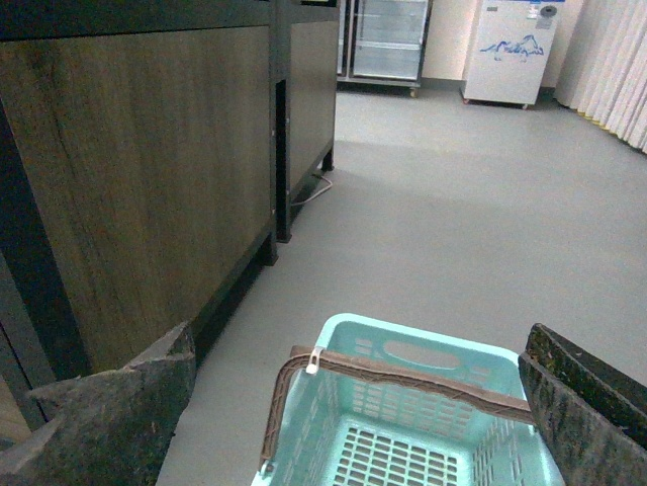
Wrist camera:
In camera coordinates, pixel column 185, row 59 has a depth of 0.549m.
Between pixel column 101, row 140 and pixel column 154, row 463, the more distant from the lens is pixel column 101, row 140.
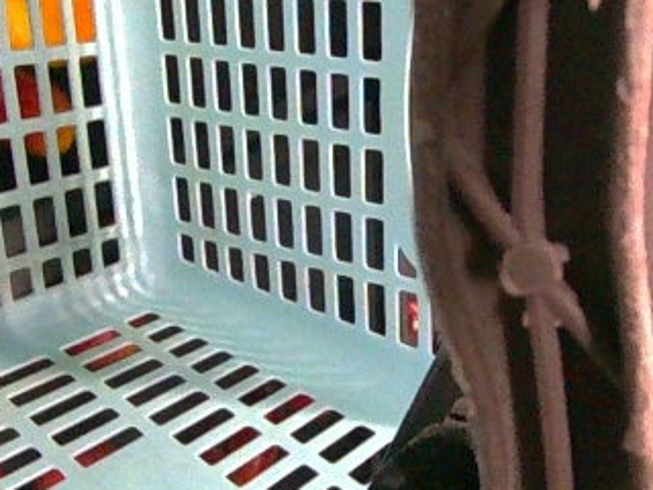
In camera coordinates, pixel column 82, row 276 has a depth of 0.395m.
